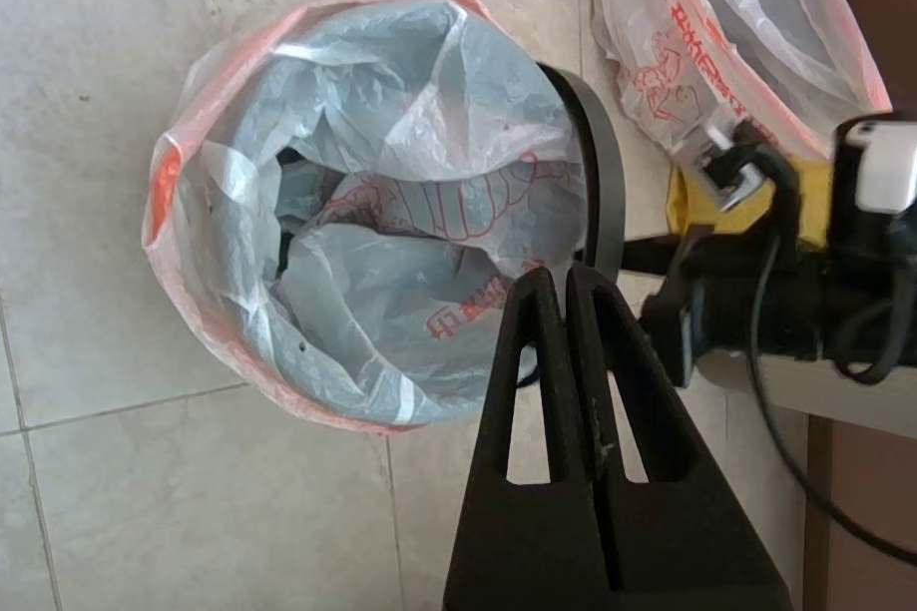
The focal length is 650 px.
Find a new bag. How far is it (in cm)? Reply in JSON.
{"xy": [388, 147], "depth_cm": 38.5}
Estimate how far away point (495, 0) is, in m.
0.721
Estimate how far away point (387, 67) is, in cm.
35.2
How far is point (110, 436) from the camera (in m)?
0.540
